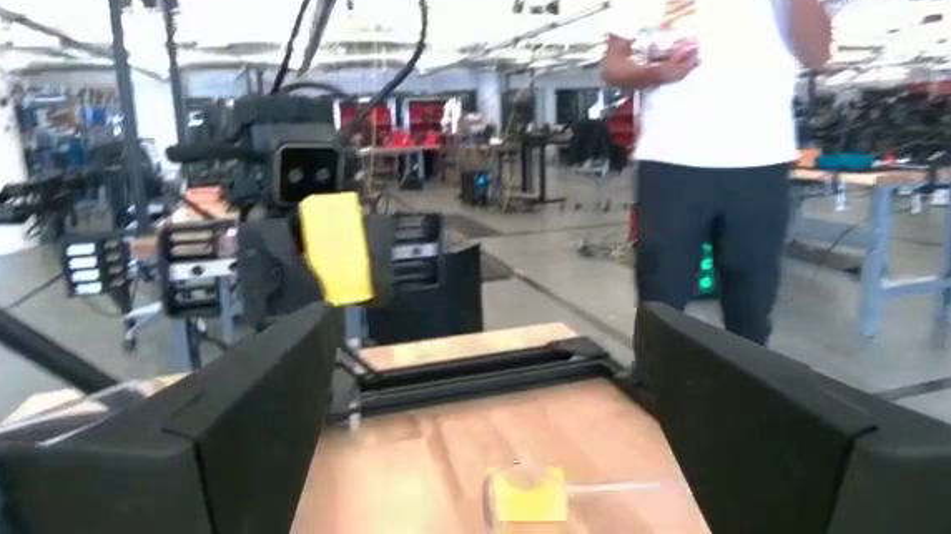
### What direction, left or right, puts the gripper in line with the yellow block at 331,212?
left

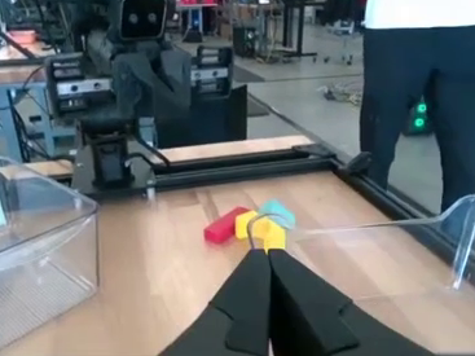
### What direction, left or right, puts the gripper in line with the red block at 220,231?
left

